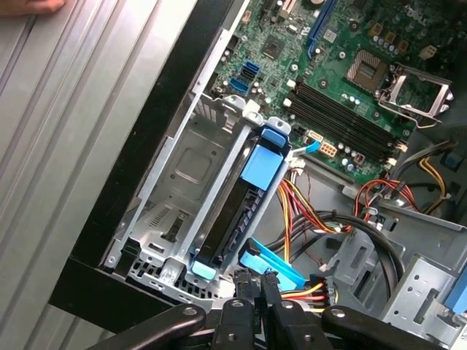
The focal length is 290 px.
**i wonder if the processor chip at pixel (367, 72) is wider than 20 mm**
Yep.

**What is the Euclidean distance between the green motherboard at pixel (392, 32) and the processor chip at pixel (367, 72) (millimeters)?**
56 mm.

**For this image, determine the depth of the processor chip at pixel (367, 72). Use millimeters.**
338 mm.

